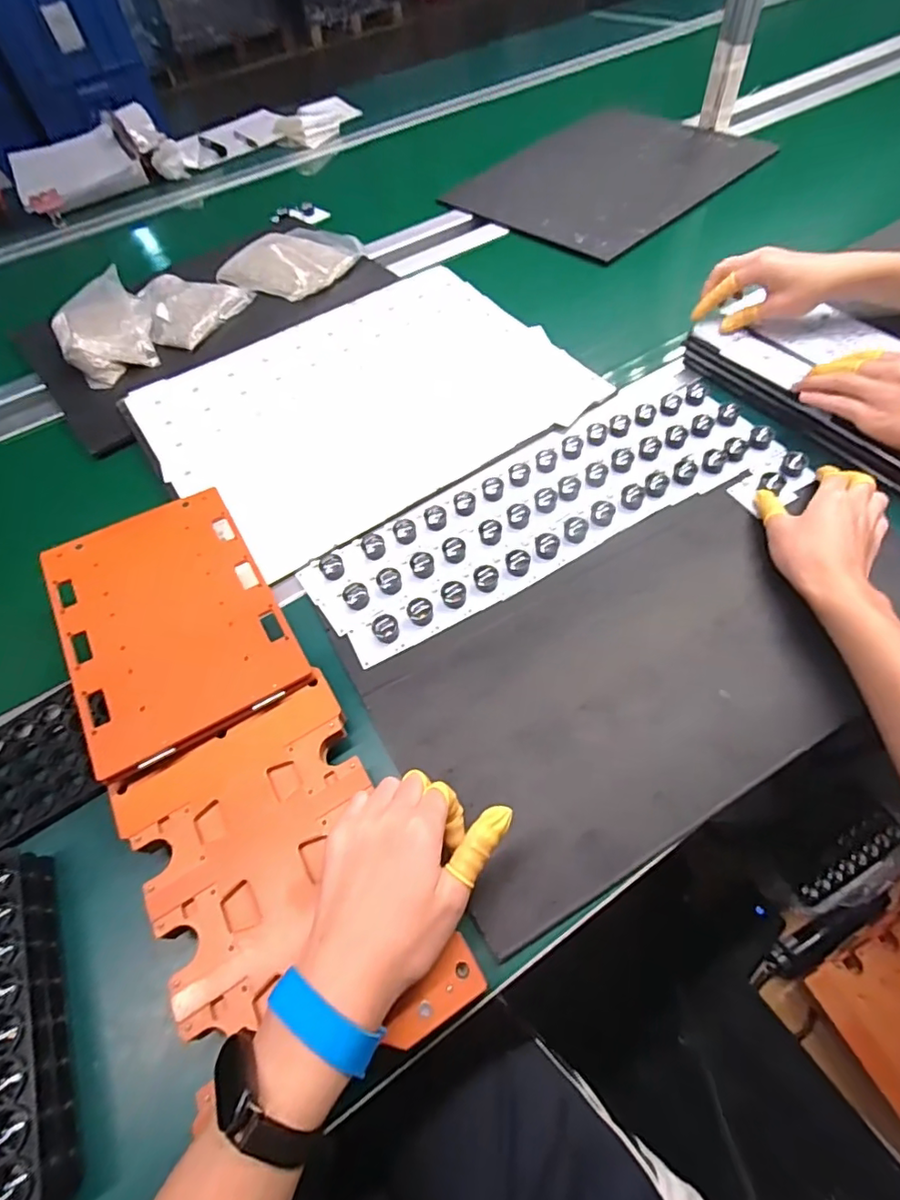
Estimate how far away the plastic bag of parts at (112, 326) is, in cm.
72.9
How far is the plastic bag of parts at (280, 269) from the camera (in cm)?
83.0
